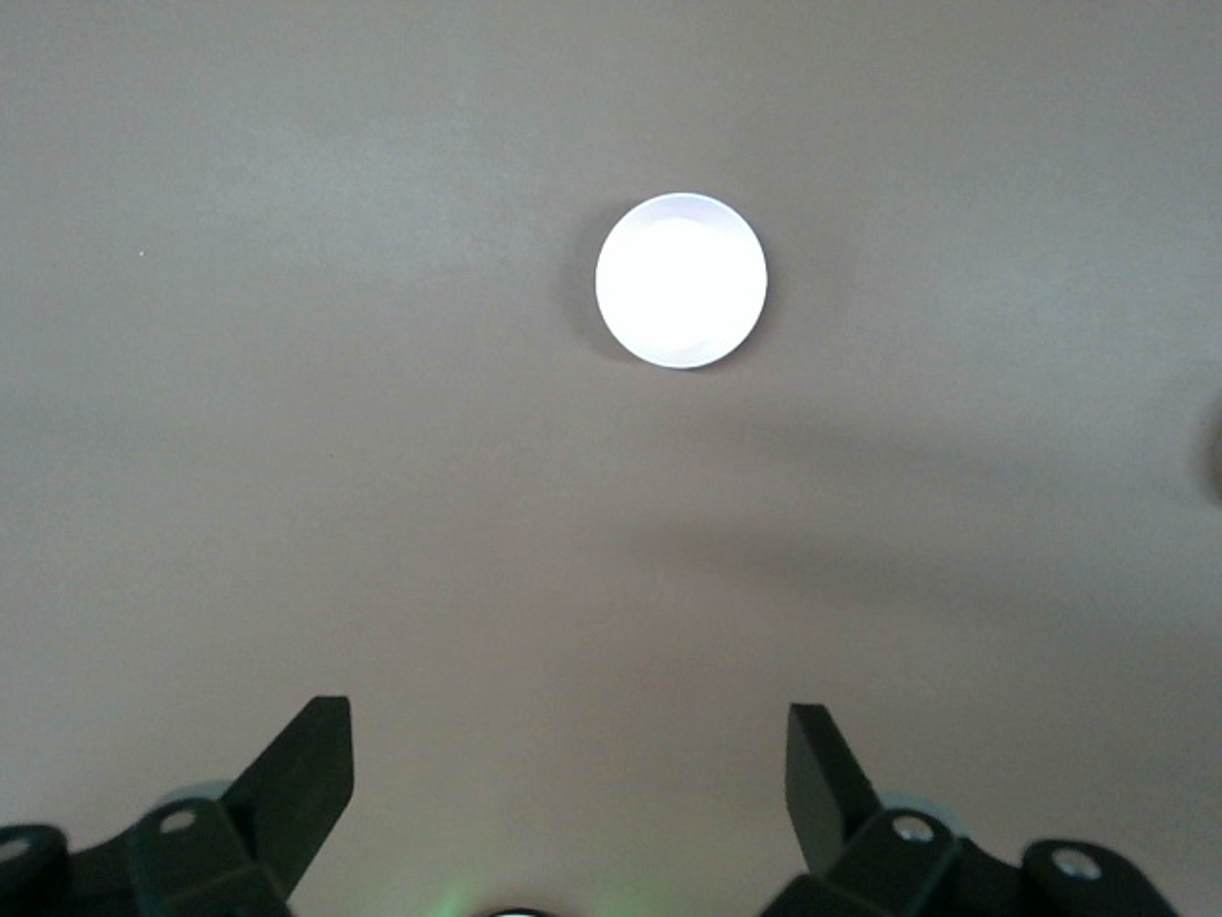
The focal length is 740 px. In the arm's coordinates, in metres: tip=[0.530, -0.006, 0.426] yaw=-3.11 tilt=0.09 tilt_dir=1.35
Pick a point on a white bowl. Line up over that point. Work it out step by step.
White bowl: at (680, 277)
Where the gripper would land: (615, 452)
Gap right in the image: about 0.052 m
Gap up in the image: about 0.133 m
Image right, in the arm's axes = (cos(yaw), sin(yaw)) = (cos(-3.11), sin(-3.11)) = (-1.000, -0.032)
Image up, in the arm's axes = (-sin(yaw), cos(yaw)) = (0.032, -1.000)
Move = gap right * image right + gap up * image up = 0.052 * (-1.000, -0.032) + 0.133 * (0.032, -1.000) = (-0.048, -0.135) m
Target = tip + move = (0.530, -0.006) + (-0.048, -0.135) = (0.482, -0.141) m
Distance to move = sqrt((-0.048)^2 + (-0.135)^2) = 0.143 m
Lined up already (within 0.02 m)? 0.143 >= 0.02, so no
